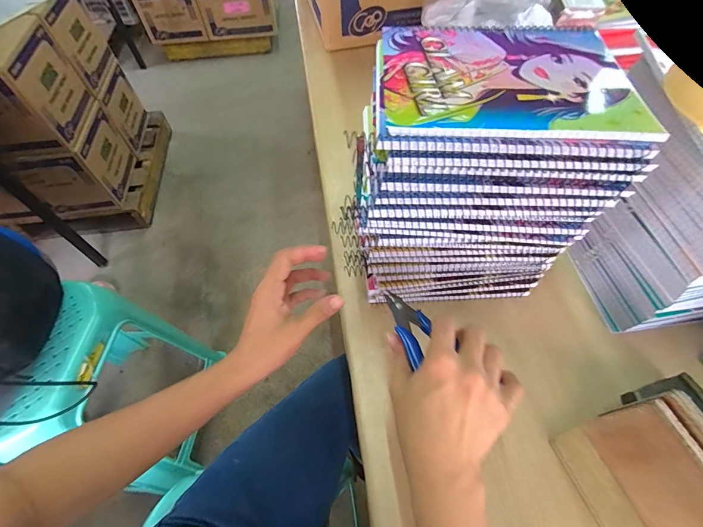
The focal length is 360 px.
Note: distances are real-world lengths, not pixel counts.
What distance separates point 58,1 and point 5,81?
1.799ft

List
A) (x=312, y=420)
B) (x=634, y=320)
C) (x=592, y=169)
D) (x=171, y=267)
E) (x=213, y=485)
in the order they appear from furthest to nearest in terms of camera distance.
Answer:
(x=171, y=267) → (x=312, y=420) → (x=213, y=485) → (x=634, y=320) → (x=592, y=169)

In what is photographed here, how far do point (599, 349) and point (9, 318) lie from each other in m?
0.793

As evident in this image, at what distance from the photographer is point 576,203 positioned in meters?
0.290

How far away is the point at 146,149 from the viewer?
75.68 inches

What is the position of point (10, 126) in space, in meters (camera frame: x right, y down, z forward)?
(-1.176, -0.472, 1.236)

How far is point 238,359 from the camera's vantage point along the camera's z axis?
32.6cm

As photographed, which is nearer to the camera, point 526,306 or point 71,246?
point 526,306

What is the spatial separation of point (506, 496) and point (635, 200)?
0.318 meters

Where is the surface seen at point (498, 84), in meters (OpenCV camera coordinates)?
(0.116, -0.141, 0.284)

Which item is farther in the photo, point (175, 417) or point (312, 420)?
point (312, 420)

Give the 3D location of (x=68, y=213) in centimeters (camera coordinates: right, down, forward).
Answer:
(-129.7, -23.1, 164.0)

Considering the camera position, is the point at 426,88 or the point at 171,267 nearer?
the point at 426,88

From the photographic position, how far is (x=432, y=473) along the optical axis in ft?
0.804

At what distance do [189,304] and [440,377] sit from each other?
1.444 meters

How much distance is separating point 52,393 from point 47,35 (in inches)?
54.73

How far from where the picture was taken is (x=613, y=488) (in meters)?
0.329

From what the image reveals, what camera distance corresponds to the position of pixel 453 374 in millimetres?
262

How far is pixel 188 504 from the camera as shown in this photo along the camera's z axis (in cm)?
46.7

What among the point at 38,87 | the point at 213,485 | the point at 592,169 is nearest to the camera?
the point at 592,169

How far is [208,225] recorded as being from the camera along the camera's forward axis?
67.36 inches

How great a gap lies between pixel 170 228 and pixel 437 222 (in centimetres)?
173.9

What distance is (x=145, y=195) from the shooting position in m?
1.727
